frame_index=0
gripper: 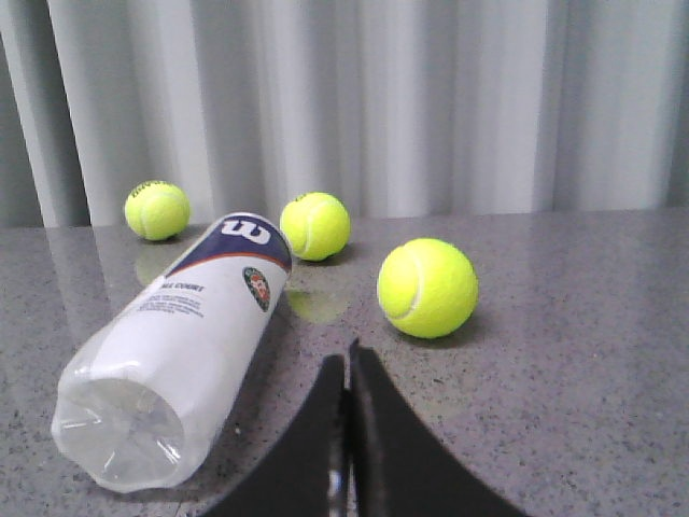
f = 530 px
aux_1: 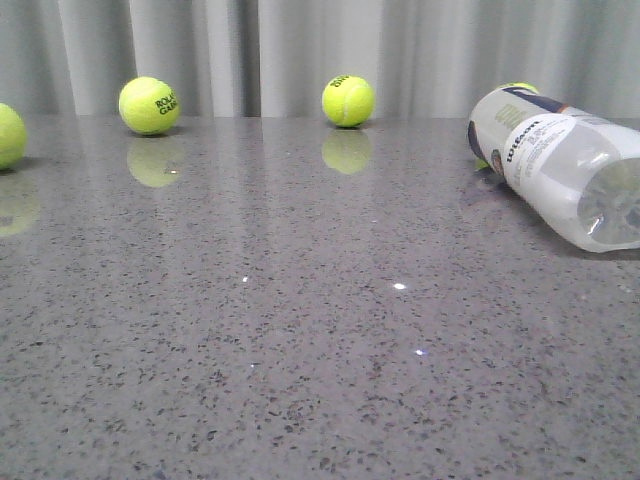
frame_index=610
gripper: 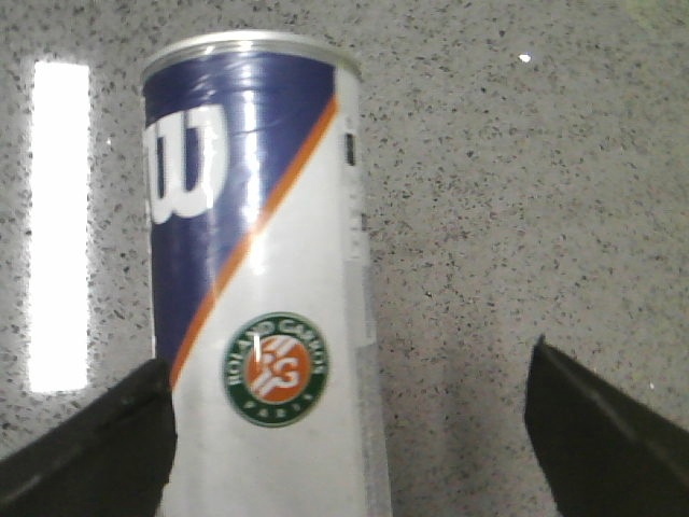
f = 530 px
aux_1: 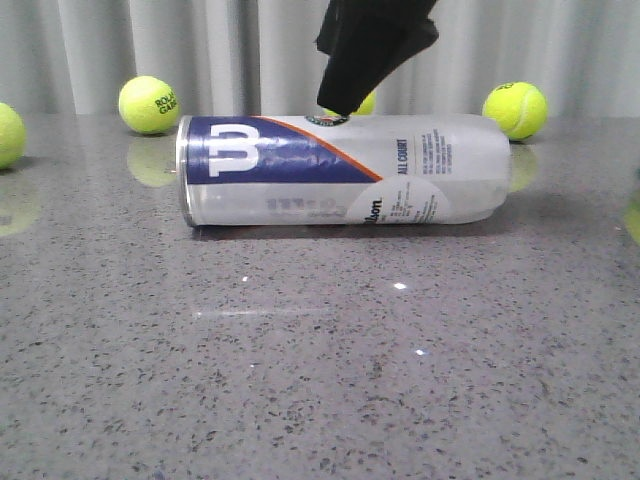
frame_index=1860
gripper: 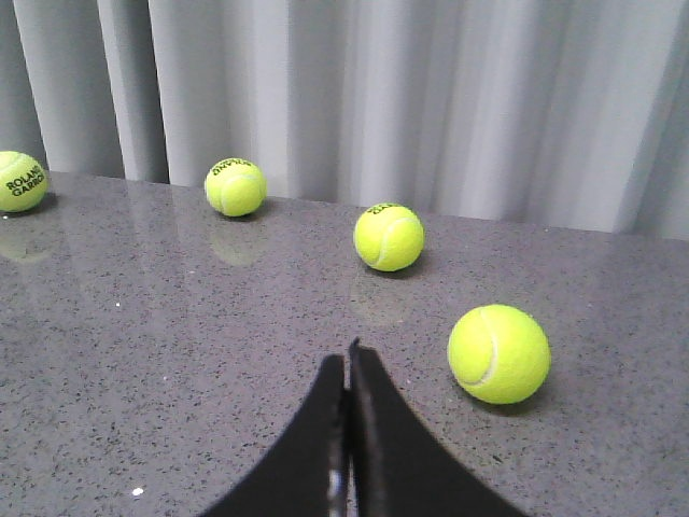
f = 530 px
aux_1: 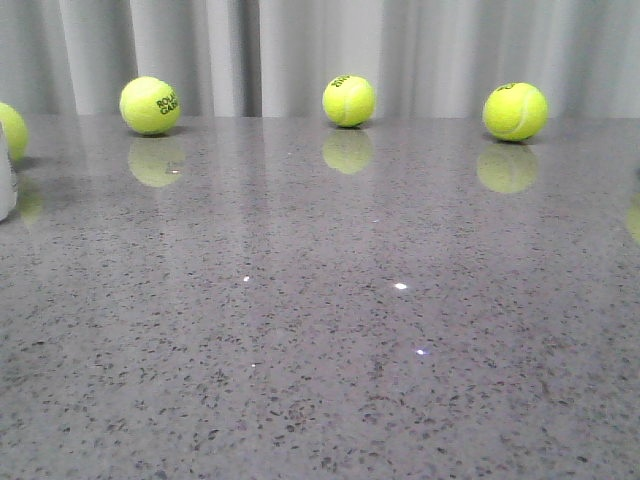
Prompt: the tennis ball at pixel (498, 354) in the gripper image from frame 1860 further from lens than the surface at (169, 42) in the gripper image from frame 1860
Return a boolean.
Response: false

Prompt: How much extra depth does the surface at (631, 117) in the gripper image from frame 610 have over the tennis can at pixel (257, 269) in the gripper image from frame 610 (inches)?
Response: 6.3 inches

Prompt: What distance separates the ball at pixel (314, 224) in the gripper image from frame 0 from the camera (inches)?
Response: 19.1 inches

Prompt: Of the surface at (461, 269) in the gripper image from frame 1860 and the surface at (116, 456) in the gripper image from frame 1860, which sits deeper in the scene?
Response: the surface at (461, 269) in the gripper image from frame 1860

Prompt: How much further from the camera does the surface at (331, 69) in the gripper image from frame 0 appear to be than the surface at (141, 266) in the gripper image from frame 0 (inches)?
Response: 4.1 inches

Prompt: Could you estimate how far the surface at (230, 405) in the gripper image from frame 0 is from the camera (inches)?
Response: 9.8 inches

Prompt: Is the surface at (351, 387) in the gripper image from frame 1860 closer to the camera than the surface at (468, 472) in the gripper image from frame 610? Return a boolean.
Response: true

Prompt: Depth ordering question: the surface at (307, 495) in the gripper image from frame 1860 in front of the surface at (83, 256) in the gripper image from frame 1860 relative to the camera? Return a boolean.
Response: true

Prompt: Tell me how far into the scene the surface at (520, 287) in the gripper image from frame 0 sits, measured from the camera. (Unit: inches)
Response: 17.2 inches

